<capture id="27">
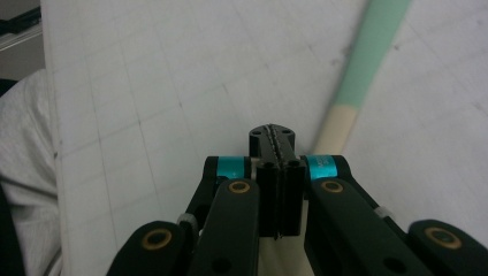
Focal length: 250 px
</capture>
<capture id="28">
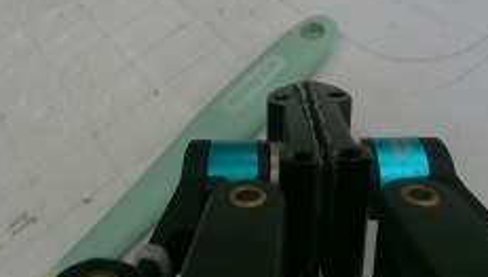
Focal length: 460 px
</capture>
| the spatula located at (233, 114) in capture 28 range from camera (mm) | 125 |
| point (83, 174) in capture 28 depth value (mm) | 139 |
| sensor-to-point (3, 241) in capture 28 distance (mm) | 133 |
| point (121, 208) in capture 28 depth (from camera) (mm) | 122 |
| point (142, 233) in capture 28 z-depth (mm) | 112 |
